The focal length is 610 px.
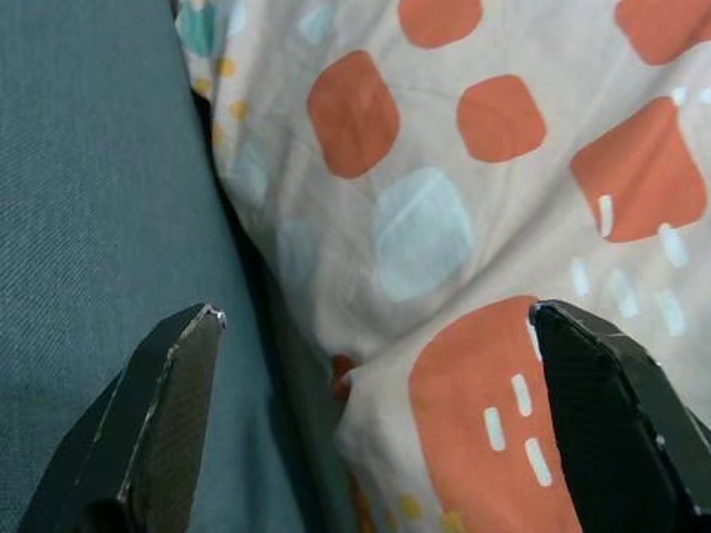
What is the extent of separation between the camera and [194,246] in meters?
0.28

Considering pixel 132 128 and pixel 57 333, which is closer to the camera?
pixel 57 333

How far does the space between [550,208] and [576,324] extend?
147 mm

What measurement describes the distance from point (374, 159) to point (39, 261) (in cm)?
16.6

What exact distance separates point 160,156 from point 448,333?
148 millimetres

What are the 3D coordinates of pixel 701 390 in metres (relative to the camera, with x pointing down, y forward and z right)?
(0.043, 0.212, 0.119)

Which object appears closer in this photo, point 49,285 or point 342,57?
point 49,285

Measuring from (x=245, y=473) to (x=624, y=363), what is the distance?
0.657 feet

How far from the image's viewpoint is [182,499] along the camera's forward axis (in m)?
0.09

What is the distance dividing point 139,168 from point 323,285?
97 mm

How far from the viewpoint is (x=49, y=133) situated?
175 millimetres

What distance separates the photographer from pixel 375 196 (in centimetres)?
27.6

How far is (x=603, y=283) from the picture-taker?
22.6 cm

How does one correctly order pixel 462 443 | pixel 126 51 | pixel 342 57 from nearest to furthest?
pixel 462 443, pixel 126 51, pixel 342 57

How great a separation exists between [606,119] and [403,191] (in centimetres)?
8.9

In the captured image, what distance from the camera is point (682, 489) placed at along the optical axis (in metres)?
0.07

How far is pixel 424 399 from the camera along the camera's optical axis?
222 mm

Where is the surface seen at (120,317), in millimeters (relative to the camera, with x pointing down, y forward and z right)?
(16, 184, -72)

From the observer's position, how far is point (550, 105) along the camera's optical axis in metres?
0.27

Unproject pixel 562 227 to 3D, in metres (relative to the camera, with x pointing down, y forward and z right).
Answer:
(-0.015, 0.232, 0.078)

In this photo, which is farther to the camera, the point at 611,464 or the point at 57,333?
the point at 57,333

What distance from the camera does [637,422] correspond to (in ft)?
0.25

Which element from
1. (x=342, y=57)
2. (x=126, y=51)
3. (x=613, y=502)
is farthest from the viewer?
(x=342, y=57)
